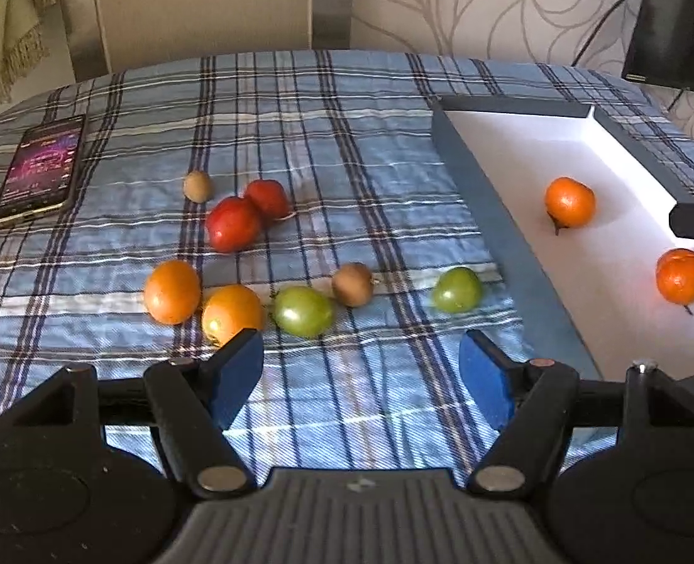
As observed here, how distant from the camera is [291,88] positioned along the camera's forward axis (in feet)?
1.479

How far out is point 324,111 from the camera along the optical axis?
1.406 feet

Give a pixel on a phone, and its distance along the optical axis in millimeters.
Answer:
(41, 170), 344 millimeters

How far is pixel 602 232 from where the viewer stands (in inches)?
12.31

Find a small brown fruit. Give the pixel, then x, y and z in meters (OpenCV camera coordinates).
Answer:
[197, 185], at (-0.107, -0.067, 0.320)

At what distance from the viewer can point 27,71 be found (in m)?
0.438

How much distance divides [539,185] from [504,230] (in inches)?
4.44

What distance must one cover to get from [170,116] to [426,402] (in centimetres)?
36.1

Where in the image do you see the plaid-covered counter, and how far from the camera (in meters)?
(364, 137), 0.397 meters

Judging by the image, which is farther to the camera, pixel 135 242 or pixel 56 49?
pixel 56 49

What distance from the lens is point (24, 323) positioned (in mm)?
244

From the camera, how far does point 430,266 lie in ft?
0.955

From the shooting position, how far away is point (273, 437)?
20.4 centimetres

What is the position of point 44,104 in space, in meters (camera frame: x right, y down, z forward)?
(-0.351, -0.192, 0.430)

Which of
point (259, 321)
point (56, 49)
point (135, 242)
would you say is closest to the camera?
point (259, 321)

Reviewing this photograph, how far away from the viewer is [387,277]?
28.5 centimetres

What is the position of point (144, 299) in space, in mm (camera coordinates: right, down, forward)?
(-112, 12, 245)

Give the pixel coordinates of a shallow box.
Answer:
[515, 275]

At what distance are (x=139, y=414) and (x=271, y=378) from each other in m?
0.142

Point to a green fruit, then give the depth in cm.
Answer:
[304,311], 24.1 cm

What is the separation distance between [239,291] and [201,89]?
29.9 cm

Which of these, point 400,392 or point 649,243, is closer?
point 400,392
